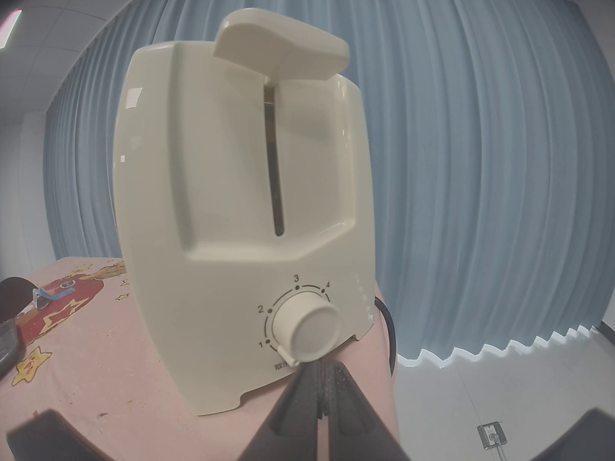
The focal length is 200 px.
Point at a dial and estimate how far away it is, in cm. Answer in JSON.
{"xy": [305, 331], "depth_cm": 7.6}
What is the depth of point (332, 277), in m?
0.095
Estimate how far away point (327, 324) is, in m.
0.081
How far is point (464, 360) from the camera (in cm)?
83.8
